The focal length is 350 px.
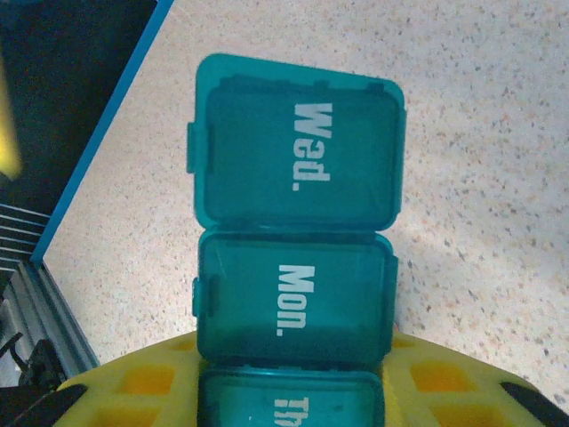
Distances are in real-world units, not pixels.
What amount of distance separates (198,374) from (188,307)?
281 millimetres

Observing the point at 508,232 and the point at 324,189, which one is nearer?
the point at 324,189

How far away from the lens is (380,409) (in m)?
0.070

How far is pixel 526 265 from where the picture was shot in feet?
0.625

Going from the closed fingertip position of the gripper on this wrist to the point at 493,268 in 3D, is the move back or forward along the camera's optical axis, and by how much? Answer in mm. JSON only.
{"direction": "forward", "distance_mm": 106}

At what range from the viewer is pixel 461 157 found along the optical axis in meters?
0.228

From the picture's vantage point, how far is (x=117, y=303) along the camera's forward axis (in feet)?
1.316

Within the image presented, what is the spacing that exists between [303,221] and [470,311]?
177 millimetres

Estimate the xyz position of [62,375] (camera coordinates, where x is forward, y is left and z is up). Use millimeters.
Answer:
(420, 272, -194)

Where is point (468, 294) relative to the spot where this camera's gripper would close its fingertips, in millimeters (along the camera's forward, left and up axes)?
(110, -105, -11)

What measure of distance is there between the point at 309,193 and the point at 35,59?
641mm

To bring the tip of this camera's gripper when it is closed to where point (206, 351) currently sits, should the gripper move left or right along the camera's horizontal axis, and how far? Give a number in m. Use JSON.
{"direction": "left", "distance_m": 0.018}

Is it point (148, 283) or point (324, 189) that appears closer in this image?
point (324, 189)

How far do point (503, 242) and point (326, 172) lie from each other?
7.12 inches

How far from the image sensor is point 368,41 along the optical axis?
30.1 cm

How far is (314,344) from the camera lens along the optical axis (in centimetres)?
6.9

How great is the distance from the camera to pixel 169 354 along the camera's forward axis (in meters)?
0.074

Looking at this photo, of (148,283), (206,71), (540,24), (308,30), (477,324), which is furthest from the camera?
(148,283)

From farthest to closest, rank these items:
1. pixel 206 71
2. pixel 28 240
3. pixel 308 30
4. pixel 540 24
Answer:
pixel 28 240
pixel 308 30
pixel 540 24
pixel 206 71

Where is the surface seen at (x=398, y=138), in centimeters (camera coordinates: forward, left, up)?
(6.6, -2.1, 1.5)

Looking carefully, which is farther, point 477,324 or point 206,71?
point 477,324

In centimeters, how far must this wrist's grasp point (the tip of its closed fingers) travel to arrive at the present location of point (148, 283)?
32.5

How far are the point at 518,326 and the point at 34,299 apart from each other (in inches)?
24.42

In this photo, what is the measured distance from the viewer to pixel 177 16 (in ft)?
1.744

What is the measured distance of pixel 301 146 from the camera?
65 mm

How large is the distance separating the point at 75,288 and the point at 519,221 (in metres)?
0.509

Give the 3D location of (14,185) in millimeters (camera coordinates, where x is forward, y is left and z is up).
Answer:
(561, 442, 51)
